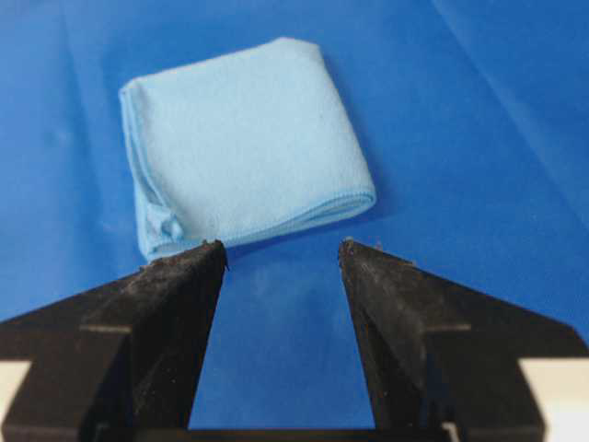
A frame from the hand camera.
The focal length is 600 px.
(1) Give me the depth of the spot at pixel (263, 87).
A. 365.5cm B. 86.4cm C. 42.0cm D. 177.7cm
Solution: C
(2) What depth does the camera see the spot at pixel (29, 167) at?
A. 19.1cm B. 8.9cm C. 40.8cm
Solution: C
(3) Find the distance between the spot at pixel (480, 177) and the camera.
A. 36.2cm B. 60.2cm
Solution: A
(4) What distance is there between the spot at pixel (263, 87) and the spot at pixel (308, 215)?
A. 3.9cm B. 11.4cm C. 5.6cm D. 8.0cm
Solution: B
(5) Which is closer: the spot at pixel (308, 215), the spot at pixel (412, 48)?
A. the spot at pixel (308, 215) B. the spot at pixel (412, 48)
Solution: A
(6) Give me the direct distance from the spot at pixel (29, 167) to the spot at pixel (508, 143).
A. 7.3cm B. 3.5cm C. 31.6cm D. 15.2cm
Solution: C
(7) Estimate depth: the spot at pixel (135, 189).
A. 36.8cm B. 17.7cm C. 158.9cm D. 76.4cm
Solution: A
